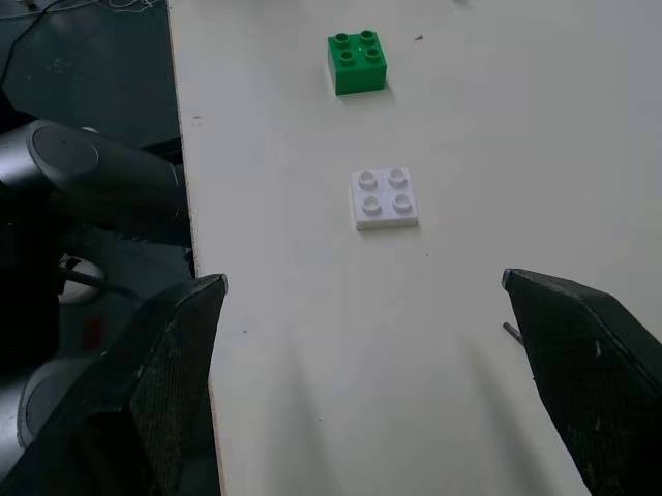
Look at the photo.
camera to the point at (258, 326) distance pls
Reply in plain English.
Close to 19.0 cm.
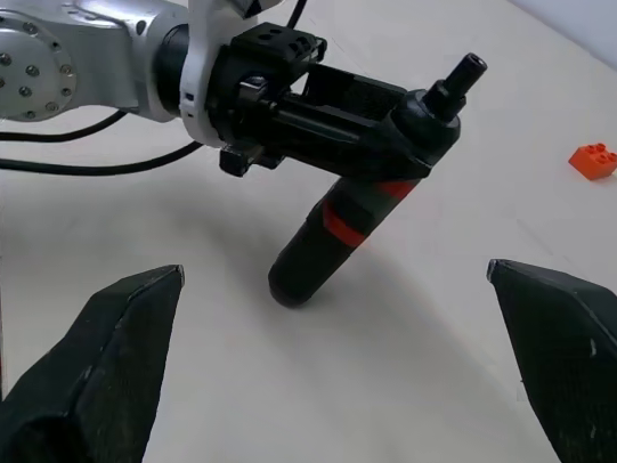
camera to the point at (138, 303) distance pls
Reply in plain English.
Close to 7.4 cm.
